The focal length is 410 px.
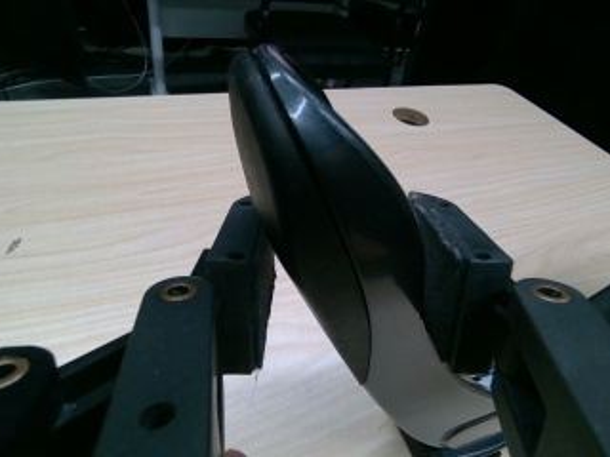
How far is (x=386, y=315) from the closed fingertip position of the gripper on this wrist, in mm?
29

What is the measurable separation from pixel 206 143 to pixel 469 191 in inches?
11.04

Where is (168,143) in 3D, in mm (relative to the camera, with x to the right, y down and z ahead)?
(-134, -84, 408)

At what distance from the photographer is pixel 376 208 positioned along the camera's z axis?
7.4 cm

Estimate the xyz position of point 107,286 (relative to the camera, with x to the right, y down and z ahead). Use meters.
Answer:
(-0.134, 0.039, 0.281)

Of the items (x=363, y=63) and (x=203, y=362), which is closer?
(x=203, y=362)

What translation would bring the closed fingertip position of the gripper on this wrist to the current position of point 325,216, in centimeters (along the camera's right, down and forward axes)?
(-0.9, -0.9, -3.9)

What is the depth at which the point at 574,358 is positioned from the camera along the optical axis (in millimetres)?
57

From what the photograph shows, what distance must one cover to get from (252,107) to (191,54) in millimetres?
2150

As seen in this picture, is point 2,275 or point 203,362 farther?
point 2,275

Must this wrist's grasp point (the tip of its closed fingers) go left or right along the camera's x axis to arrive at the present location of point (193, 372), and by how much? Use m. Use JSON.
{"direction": "left", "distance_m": 0.027}

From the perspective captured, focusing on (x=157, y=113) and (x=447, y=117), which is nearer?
(x=157, y=113)

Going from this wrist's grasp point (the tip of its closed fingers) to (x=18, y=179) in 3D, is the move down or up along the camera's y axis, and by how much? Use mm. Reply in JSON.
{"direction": "up", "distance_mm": 46}

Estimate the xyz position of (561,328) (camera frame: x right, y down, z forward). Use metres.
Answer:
(0.040, 0.015, 0.063)

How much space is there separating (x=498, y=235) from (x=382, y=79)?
102.2cm

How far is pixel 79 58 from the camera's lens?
1.36 meters

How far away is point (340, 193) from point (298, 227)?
0.034 ft

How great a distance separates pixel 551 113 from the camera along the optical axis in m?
1.19

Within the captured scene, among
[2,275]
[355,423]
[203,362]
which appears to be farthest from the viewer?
[2,275]

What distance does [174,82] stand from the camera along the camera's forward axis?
1.76 m

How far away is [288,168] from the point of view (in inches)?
2.76

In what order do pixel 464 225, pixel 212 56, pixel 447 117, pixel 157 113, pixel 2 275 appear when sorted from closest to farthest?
pixel 464 225 < pixel 2 275 < pixel 157 113 < pixel 447 117 < pixel 212 56

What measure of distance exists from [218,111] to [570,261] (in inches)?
15.53

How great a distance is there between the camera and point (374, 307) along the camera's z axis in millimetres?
84

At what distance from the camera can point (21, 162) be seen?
0.35 meters

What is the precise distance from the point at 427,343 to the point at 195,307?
0.06 meters

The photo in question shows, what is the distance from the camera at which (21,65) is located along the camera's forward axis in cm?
153.3
